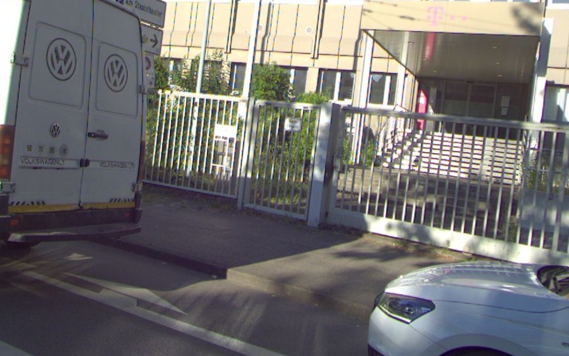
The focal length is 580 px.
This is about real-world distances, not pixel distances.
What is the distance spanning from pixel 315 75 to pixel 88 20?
23.3 meters

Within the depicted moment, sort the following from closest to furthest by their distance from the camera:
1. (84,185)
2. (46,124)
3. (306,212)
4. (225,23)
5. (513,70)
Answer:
(46,124), (84,185), (306,212), (513,70), (225,23)

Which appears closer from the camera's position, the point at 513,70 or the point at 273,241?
the point at 273,241

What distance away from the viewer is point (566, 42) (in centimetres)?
2418

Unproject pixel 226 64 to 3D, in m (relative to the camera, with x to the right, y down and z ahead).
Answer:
(-3.00, -5.61, 29.48)

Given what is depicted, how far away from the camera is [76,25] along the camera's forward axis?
191 inches

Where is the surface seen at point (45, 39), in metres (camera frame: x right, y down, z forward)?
(-1.95, -1.08, 4.55)

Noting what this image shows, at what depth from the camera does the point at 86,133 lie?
5.04 meters

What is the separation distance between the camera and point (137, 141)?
5712 mm

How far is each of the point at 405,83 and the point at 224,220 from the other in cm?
1875

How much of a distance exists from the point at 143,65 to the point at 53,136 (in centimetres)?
141

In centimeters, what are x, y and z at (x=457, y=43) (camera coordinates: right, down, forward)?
(511, -385, 1760)

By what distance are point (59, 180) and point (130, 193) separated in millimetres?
997

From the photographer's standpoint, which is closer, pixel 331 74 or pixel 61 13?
pixel 61 13

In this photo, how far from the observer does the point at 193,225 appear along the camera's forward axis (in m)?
8.74

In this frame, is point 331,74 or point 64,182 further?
point 331,74

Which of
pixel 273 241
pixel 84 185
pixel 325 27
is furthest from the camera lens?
pixel 325 27

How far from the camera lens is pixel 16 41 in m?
4.31

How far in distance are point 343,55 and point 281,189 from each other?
631 inches

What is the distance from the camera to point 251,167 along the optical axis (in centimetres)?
1048

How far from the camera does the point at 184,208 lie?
10.1 meters

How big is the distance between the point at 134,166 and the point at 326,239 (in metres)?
4.06

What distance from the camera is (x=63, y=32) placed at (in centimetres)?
473
